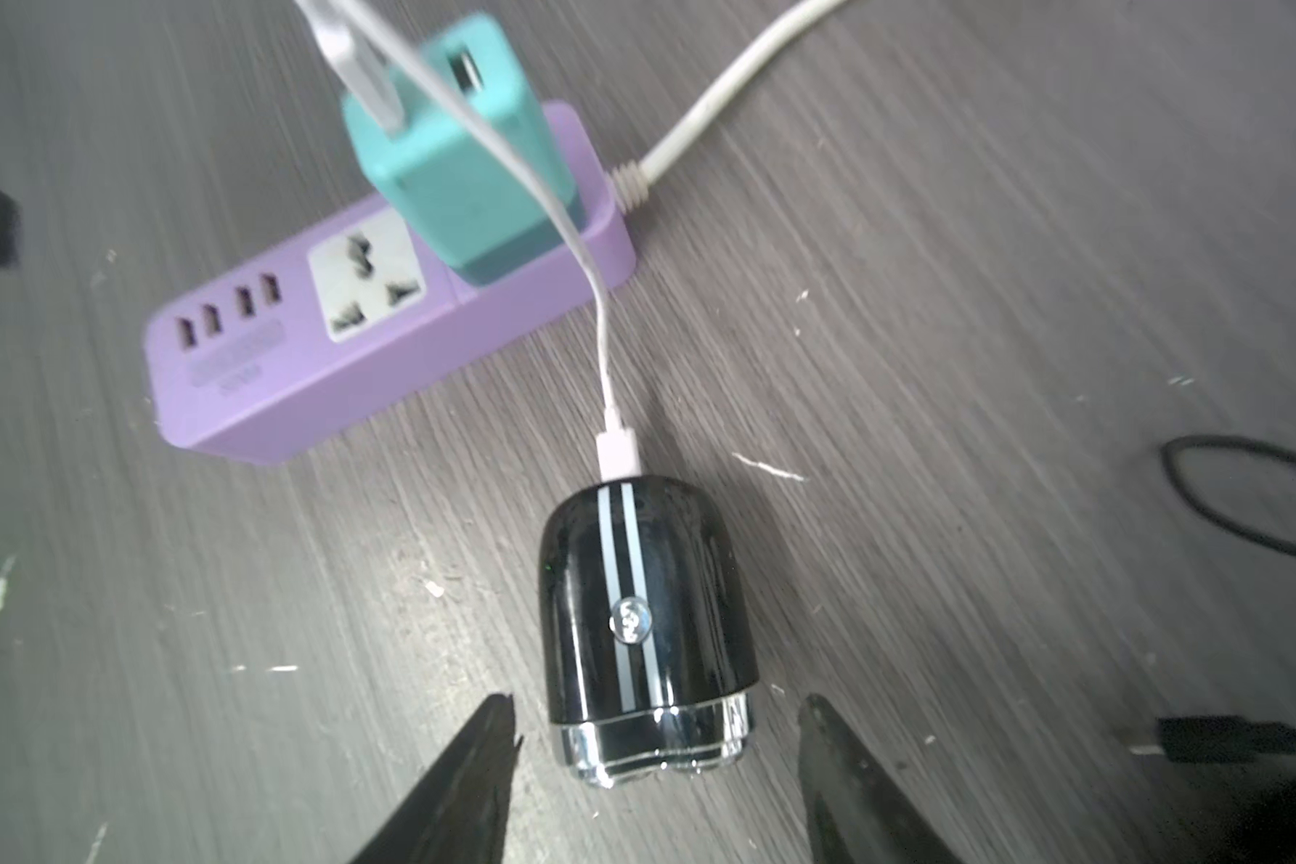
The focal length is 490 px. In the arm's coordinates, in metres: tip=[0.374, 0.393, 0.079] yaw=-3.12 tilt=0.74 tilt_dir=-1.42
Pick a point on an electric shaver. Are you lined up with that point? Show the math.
Electric shaver: at (648, 611)
Going straight down, the gripper lands at: (688, 693)
Gap right in the picture ≈ -0.010 m
Gap up in the picture ≈ 0.017 m
Picture right, in the arm's axes = (cos(yaw), sin(yaw)) = (cos(-3.12), sin(-3.12)) = (-1.000, -0.022)
Picture up, in the arm's axes = (-sin(yaw), cos(yaw)) = (0.022, -1.000)
Move = gap right × picture right + gap up × picture up = -0.010 × (-1.000, -0.022) + 0.017 × (0.022, -1.000) = (0.010, -0.017) m
Target = tip + move = (0.374, 0.393) + (0.010, -0.017) = (0.384, 0.376) m
Length of the move = √(0.010² + (-0.017)²) = 0.01972 m
Lined up (within 0.02 m)? 0.01972 < 0.02, so yes
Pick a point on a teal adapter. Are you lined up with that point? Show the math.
Teal adapter: at (460, 166)
Going straight down, the gripper lands at: (688, 693)
Gap right in the picture ≈ -0.049 m
Gap up in the picture ≈ 0.107 m
Picture right, in the arm's axes = (cos(yaw), sin(yaw)) = (cos(-3.12), sin(-3.12)) = (-1.000, -0.022)
Picture up, in the arm's axes = (-sin(yaw), cos(yaw)) = (0.022, -1.000)
Move = gap right × picture right + gap up × picture up = -0.049 × (-1.000, -0.022) + 0.107 × (0.022, -1.000) = (0.051, -0.106) m
Target = tip + move = (0.374, 0.393) + (0.051, -0.106) = (0.425, 0.287) m
Length of the move = √(0.051² + (-0.106)²) = 0.118 m
Lined up (within 0.02 m)? 0.118 ≥ 0.02, so no
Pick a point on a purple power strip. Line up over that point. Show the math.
Purple power strip: at (361, 354)
Going straight down, the gripper lands at: (688, 693)
Gap right in the picture ≈ -0.100 m
Gap up in the picture ≈ 0.085 m
Picture right, in the arm's axes = (cos(yaw), sin(yaw)) = (cos(-3.12), sin(-3.12)) = (-1.000, -0.022)
Picture up, in the arm's axes = (-sin(yaw), cos(yaw)) = (0.022, -1.000)
Move = gap right × picture right + gap up × picture up = -0.100 × (-1.000, -0.022) + 0.085 × (0.022, -1.000) = (0.102, -0.083) m
Target = tip + move = (0.374, 0.393) + (0.102, -0.083) = (0.476, 0.310) m
Length of the move = √(0.102² + (-0.083)²) = 0.132 m
Lined up before moving (within 0.02 m)? 0.132 ≥ 0.02, so no
